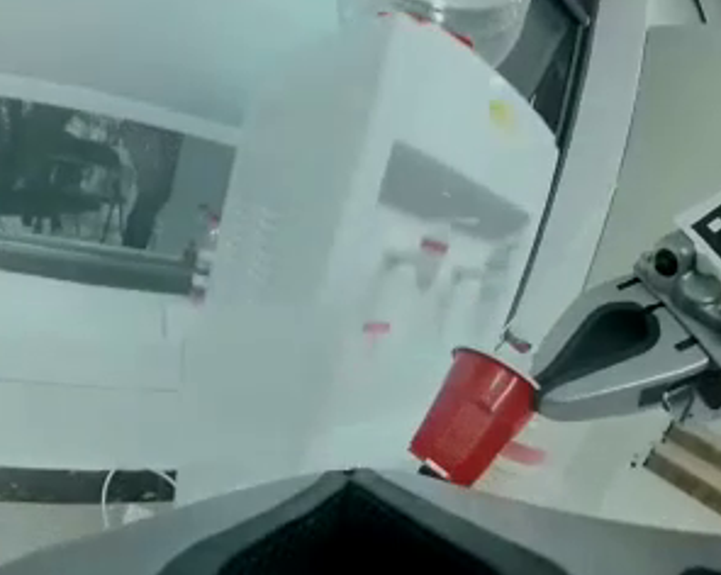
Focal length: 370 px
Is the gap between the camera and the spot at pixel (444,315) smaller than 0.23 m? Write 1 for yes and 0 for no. 0
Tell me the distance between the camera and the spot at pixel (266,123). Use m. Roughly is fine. approx. 0.35 m
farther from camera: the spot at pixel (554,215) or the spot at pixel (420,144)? the spot at pixel (554,215)
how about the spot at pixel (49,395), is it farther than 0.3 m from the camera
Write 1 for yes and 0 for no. 1
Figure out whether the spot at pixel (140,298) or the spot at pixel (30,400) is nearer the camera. the spot at pixel (30,400)
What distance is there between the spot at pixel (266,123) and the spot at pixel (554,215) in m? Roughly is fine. approx. 1.45 m
